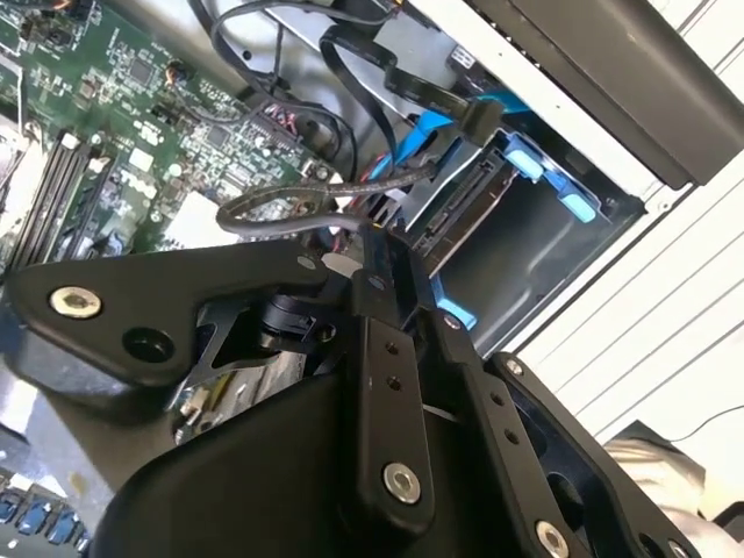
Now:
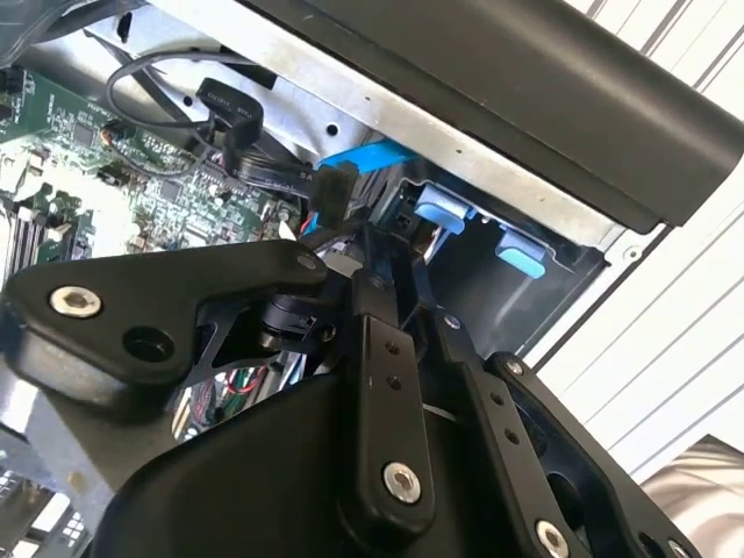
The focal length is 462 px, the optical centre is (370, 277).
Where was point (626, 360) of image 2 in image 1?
[594, 339]
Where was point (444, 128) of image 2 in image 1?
[551, 87]
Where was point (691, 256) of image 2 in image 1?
[657, 250]
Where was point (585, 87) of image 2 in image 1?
[657, 70]
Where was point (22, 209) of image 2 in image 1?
[67, 136]
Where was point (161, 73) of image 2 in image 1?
[226, 25]
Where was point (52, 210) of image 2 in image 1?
[94, 142]
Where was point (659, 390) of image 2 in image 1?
[617, 368]
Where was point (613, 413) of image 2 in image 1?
[576, 387]
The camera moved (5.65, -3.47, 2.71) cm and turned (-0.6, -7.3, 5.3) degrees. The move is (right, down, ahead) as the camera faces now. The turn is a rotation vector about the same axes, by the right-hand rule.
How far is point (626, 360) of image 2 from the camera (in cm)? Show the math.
Match in image 1: (594, 339)
Lens distortion: small
With the camera's turn undone = (594, 339) rotated by (0.6, 7.3, -5.3) degrees = (677, 313)
Disparity in x = 677 - 626 = 51 px
Pixels from centre = 677 - 370 = 307 px
Depth = (focal length * move right - pixels from centre * move ahead) / disparity = (462 * 5.65 - 307 * 2.71) / 51 = (2610.3 - 831.97) / 51 = 1778.33 / 51 = 34.9 cm
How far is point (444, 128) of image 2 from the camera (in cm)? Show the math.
Match in image 1: (551, 87)
Lens distortion: small
With the camera's turn undone = (551, 87) rotated by (0.6, 7.3, -5.3) degrees = (604, 50)
Disparity in x = 604 - 444 = 160 px
Pixels from centre = 604 - 370 = 234 px
Depth = (focal length * move right - pixels from centre * move ahead) / disparity = (462 * 5.65 - 234 * 2.71) / 160 = (2610.3 - 634.14) / 160 = 1976.16 / 160 = 12.4 cm
